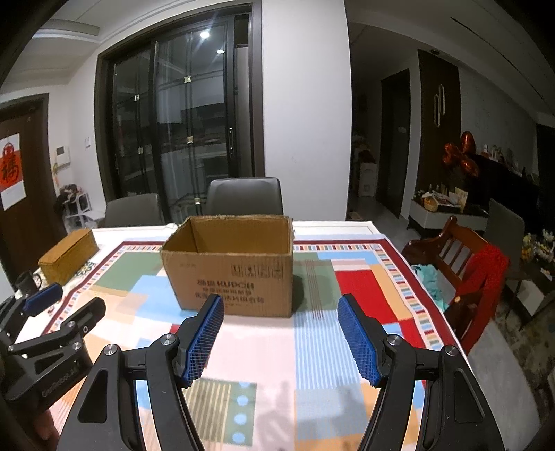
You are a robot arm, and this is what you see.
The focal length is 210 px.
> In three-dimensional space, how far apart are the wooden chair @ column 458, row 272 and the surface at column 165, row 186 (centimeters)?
200.3 centimeters
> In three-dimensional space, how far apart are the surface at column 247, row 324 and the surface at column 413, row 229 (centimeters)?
256.7 centimeters
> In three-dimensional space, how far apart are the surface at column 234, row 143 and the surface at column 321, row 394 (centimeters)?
151.2 centimeters
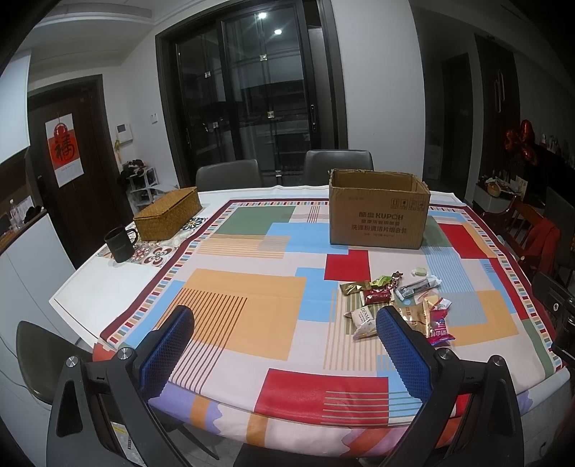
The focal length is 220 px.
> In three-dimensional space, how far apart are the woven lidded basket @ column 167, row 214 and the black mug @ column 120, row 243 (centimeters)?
18.5 centimeters
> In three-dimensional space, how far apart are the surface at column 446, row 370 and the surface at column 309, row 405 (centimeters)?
23.9 centimeters
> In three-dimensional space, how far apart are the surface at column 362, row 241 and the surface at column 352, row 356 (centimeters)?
28.8 centimeters
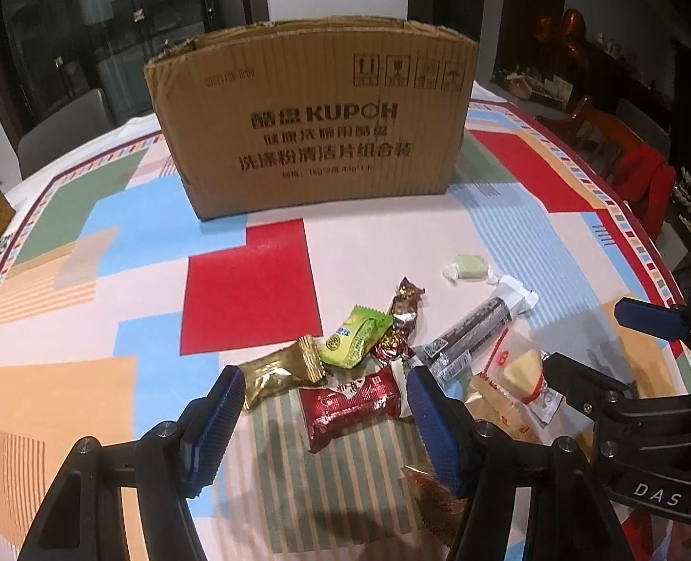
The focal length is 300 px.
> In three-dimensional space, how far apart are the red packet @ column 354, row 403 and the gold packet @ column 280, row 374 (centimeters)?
4.6 centimeters
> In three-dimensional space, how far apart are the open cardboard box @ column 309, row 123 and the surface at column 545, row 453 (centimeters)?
21.7 centimeters
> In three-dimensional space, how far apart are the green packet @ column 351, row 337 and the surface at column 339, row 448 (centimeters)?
6.1 centimeters
